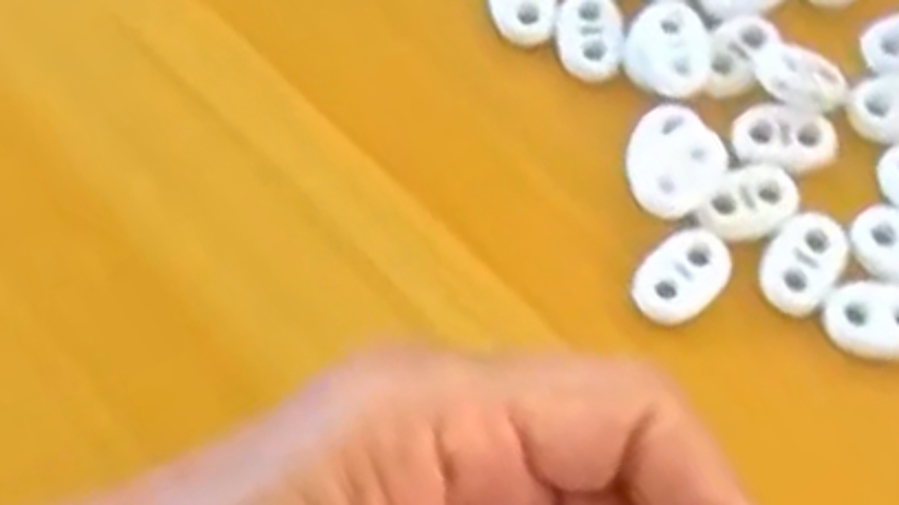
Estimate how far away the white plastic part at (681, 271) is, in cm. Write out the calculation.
Opposite edges: (642, 316), (720, 239)
True span ≈ 2.3 cm
Apparent span = √((720 - 642)² + (316 - 239)²) = 110 px
Focal length ≈ 1400 px
Distance from the camera = focal length · true span / apparent span = 1400 · 2.3 / 110 = 29.3 cm
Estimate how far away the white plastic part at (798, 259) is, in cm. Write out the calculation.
Opposite edges: (833, 218), (771, 307)
True span ≈ 2.3 cm
Apparent span = √((833 - 771)² + (307 - 218)²) = 108 px
Distance from the camera = focal length · true span / apparent span = 1400 · 2.3 / 108 = 29.8 cm
